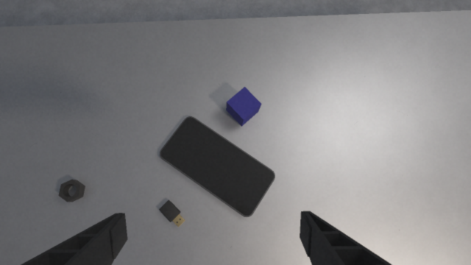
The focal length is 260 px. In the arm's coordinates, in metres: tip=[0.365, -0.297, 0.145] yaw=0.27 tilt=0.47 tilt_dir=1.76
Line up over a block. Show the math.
Block: at (243, 106)
Going straight down, the gripper lands at: (218, 209)
Offset right in the image ≈ 0.033 m
Offset up in the image ≈ 0.139 m
Image right, in the arm's axes = (cos(yaw), sin(yaw)) = (cos(0.27), sin(0.27)) = (0.964, 0.267)
Image up, in the arm's axes = (-sin(yaw), cos(yaw)) = (-0.267, 0.964)
Move = offset right × image right + offset up × image up = 0.033 × (0.964, 0.267) + 0.139 × (-0.267, 0.964) = (-0.005, 0.143) m
New position = tip + move = (0.365, -0.297) + (-0.005, 0.143) = (0.360, -0.154) m
Distance to move = √((-0.005)² + 0.143²) = 0.143 m
Lined up already (within 0.02 m)? 0.143 ≥ 0.02, so no
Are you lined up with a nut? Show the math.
Nut: at (66, 188)
Going straight down, the gripper lands at: (218, 209)
Offset right in the image ≈ -0.205 m
Offset up in the image ≈ 0.030 m
Image right, in the arm's axes = (cos(yaw), sin(yaw)) = (cos(0.27), sin(0.27)) = (0.964, 0.267)
Image up, in the arm's axes = (-sin(yaw), cos(yaw)) = (-0.267, 0.964)
Move = offset right × image right + offset up × image up = -0.205 × (0.964, 0.267) + 0.030 × (-0.267, 0.964) = (-0.206, -0.026) m
New position = tip + move = (0.365, -0.297) + (-0.206, -0.026) = (0.159, -0.323) m
Distance to move = √((-0.206)² + (-0.026)²) = 0.208 m
Lined up (within 0.02 m)? 0.208 ≥ 0.02, so no
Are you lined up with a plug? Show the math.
Plug: at (171, 213)
Going straight down, the gripper lands at: (218, 209)
Offset right in the image ≈ -0.063 m
Offset up in the image ≈ -0.005 m
Image right, in the arm's axes = (cos(yaw), sin(yaw)) = (cos(0.27), sin(0.27)) = (0.964, 0.267)
Image up, in the arm's axes = (-sin(yaw), cos(yaw)) = (-0.267, 0.964)
Move = offset right × image right + offset up × image up = -0.063 × (0.964, 0.267) + (-0.005) × (-0.267, 0.964) = (-0.059, -0.022) m
New position = tip + move = (0.365, -0.297) + (-0.059, -0.022) = (0.306, -0.319) m
Distance to move = √((-0.059)² + (-0.022)²) = 0.063 m
Lined up (within 0.02 m)? 0.063 ≥ 0.02, so no
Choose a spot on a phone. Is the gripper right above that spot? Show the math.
Phone: at (218, 165)
Going straight down, the gripper lands at: (218, 209)
Offset right in the image ≈ 0.000 m
Offset up in the image ≈ 0.059 m
Image right, in the arm's axes = (cos(yaw), sin(yaw)) = (cos(0.27), sin(0.27)) = (0.964, 0.267)
Image up, in the arm's axes = (-sin(yaw), cos(yaw)) = (-0.267, 0.964)
Move = offset right × image right + offset up × image up = 0.000 × (0.964, 0.267) + 0.059 × (-0.267, 0.964) = (-0.016, 0.057) m
New position = tip + move = (0.365, -0.297) + (-0.016, 0.057) = (0.349, -0.240) m
Distance to move = √((-0.016)² + 0.057²) = 0.059 m
Lined up (within 0.02 m)? 0.059 ≥ 0.02, so no
